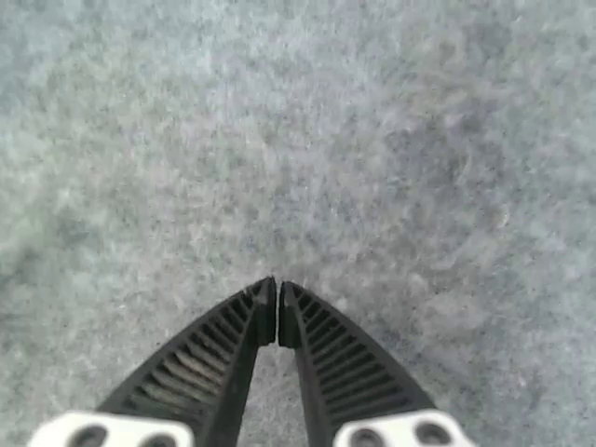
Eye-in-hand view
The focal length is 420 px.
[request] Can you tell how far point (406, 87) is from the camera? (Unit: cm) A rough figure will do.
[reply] 15 centimetres
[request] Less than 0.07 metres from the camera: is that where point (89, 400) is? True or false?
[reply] false
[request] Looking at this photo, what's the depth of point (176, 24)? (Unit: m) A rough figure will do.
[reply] 0.15 metres
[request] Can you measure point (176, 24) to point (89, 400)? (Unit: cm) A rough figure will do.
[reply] 13 centimetres
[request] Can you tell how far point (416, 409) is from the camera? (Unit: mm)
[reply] 83 millimetres
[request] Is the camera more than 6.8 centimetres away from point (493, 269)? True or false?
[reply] true
